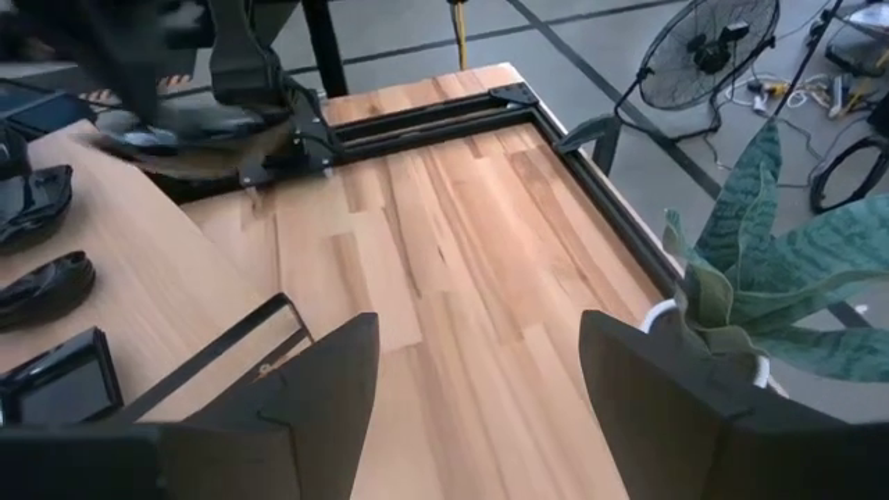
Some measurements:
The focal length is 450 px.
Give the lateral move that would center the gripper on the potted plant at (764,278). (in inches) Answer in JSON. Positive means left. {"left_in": -8.0}
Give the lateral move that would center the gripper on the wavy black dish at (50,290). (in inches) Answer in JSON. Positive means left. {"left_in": 10.8}
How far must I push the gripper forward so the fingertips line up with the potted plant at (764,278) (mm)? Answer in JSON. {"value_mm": 176}
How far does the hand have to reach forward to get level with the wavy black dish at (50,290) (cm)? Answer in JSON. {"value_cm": 17.8}
